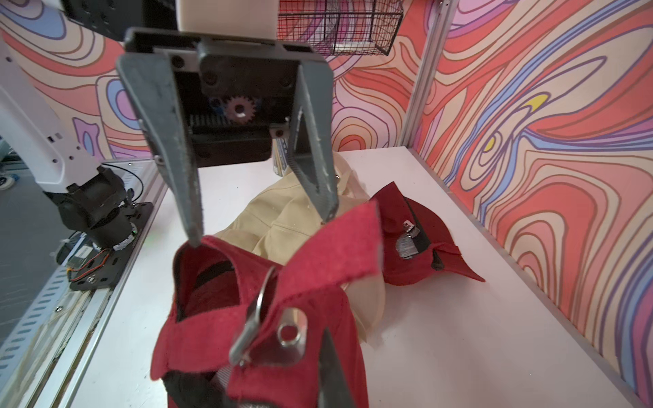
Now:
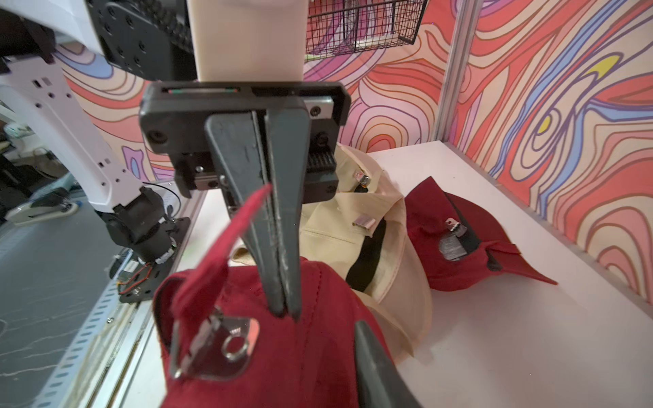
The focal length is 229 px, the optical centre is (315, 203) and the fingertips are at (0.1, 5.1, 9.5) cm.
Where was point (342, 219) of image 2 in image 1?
[312, 217]
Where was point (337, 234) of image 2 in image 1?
[306, 230]
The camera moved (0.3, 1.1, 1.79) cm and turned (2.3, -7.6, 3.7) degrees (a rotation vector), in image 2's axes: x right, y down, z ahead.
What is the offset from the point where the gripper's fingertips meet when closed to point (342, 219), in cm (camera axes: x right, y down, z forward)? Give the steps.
Match in image 1: (312, 217)
Lens distortion: small
Corrected for the turn = (312, 217) rotated by (-2.3, 7.6, -3.7) degrees = (344, 226)
Parallax in y = 226 - 219 = 7 px, too small to triangulate
Estimated depth ~ 32.7 cm
Right of the camera ~ 3.9 cm
Down from the camera ~ 2.1 cm
From the fingertips = (right, down, depth) - fingertips = (3.9, 2.1, 32.7) - (0.1, 5.1, 9.5) = (3.8, -3.0, 23.2) cm
If I closed now, would that point be between the fingertips? no
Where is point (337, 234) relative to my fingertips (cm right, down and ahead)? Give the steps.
Match in image 1: (306, 230)
Lens distortion: small
Corrected for the turn = (306, 230) rotated by (-2.3, 7.6, -3.7) degrees = (339, 239)
Parallax in y = 239 - 234 = 5 px, too small to triangulate
Estimated depth ~ 33.0 cm
Right of the camera ~ 3.2 cm
Down from the camera ~ 4.2 cm
From the fingertips = (right, down, depth) - fingertips = (3.2, 4.2, 33.0) - (0.1, 5.1, 9.5) = (3.1, -0.9, 23.5) cm
If I closed now, would that point be between the fingertips? no
